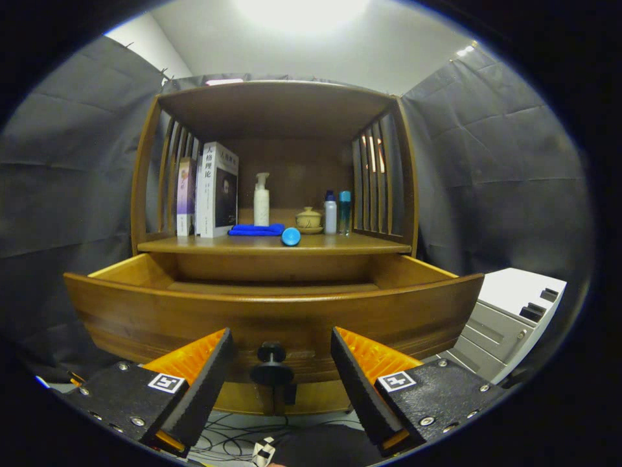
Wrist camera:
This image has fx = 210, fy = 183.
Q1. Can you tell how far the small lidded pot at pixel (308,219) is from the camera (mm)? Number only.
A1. 677

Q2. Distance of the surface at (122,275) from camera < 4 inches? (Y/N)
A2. N

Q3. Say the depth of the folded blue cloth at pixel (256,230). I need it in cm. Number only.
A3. 60.9

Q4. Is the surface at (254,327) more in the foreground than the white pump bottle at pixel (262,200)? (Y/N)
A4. Y

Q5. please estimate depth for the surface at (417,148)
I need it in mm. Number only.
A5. 1129

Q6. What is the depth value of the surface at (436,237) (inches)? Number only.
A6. 44.6

